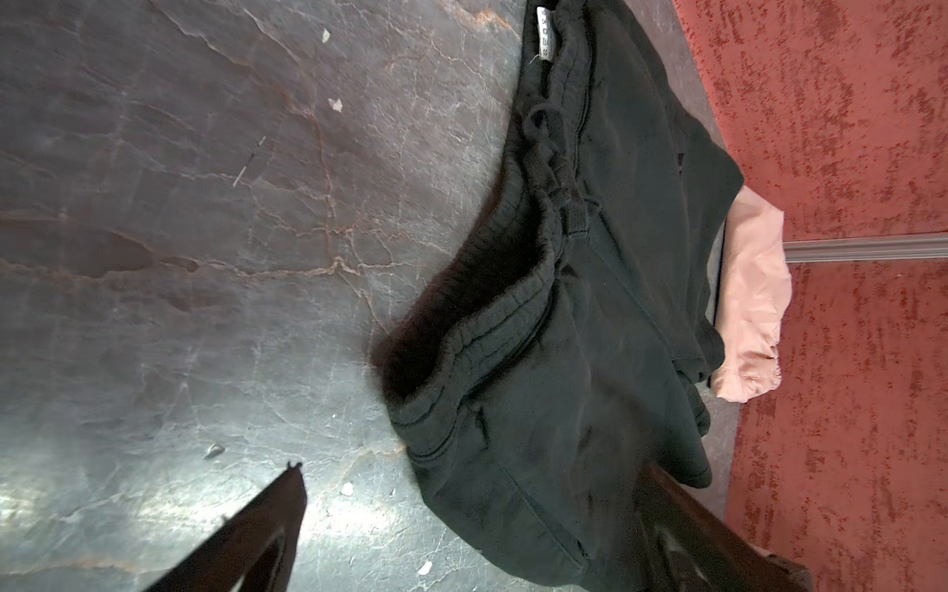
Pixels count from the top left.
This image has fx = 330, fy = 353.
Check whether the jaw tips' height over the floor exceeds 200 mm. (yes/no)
no
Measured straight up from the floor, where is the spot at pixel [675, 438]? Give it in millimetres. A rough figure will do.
24
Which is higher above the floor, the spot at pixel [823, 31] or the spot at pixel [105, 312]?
spot at pixel [823, 31]
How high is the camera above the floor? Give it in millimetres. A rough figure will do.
173
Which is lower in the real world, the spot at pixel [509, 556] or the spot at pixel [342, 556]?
spot at pixel [342, 556]
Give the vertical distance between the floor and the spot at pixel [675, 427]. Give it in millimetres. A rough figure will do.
24
